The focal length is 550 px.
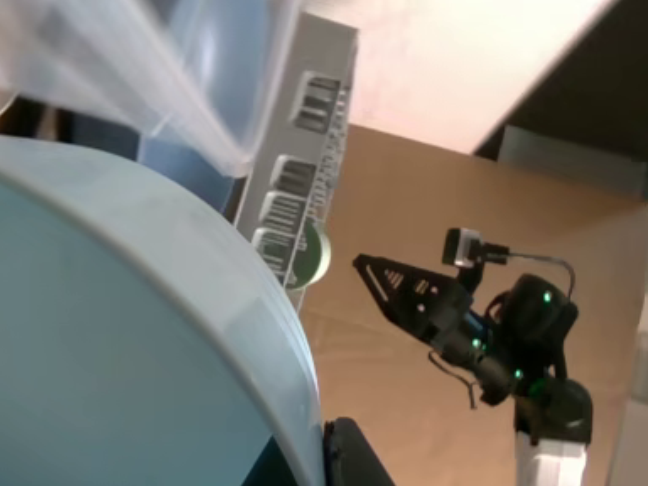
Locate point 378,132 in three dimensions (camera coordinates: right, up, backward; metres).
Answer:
(0.115, 0.233, -1.164)

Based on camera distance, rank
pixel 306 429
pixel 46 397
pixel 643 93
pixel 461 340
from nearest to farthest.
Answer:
1. pixel 306 429
2. pixel 46 397
3. pixel 461 340
4. pixel 643 93

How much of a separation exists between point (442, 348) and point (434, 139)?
664mm

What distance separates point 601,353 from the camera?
1110 mm

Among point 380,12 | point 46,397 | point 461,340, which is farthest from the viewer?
point 380,12

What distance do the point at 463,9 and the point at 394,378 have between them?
702mm

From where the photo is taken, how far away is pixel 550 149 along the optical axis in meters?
2.045

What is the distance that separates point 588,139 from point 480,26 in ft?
4.936

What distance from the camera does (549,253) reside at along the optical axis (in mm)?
1130

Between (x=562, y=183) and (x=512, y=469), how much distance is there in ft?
1.946

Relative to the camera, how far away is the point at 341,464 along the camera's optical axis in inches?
2.84

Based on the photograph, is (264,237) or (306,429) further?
(264,237)

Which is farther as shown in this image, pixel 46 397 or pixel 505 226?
pixel 505 226

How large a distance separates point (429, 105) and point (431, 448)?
26.13 inches

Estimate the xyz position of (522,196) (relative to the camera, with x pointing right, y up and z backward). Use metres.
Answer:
(0.411, 0.096, -1.148)

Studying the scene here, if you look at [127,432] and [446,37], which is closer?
[127,432]

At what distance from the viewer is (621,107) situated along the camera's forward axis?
6.452 feet

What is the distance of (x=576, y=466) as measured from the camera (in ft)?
1.818

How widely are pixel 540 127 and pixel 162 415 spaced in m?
2.115

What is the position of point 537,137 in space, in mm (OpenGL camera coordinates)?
(783, 387, -2034)

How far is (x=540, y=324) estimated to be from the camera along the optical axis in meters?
0.573

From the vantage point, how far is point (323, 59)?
23.03 inches

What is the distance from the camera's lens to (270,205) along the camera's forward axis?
0.566m
